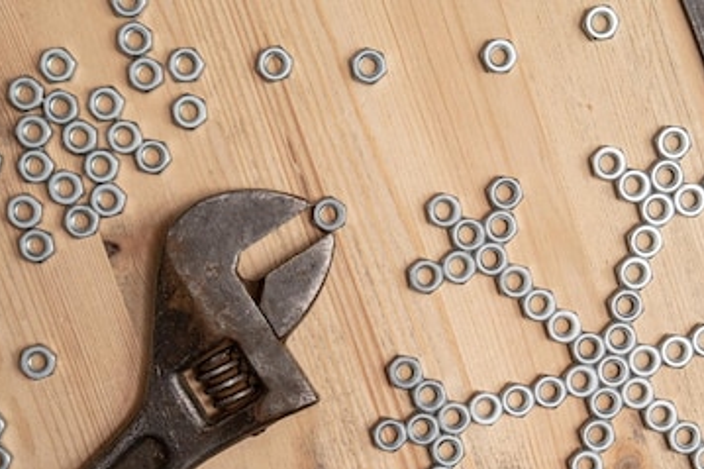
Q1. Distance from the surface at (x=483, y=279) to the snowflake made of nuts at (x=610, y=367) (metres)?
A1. ~0.054 m

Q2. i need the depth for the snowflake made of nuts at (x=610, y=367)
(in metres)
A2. Depth: 0.661 m.

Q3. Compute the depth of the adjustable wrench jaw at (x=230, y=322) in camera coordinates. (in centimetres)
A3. I'd say 62.7 cm.

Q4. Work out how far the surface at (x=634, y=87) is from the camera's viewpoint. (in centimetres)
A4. Estimated at 66.1 cm.

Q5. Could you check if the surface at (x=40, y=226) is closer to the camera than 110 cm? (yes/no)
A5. Yes

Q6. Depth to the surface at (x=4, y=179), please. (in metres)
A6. 0.647 m, roughly.

